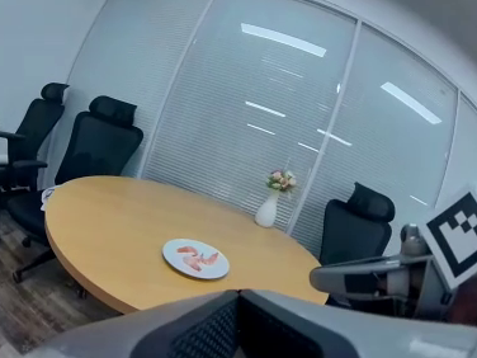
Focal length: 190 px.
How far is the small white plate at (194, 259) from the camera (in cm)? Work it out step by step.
Actual span ≈ 15.0 cm
Edges: (162, 249), (228, 268)
Apparent span = √((228 - 162)² + (268 - 249)²) = 69 px
Distance = focal length · actual span / apparent span = 190 · 15.0 / 69 = 41.3 cm
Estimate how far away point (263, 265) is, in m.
0.498
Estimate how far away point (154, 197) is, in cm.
73.7
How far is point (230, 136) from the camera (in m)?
1.149
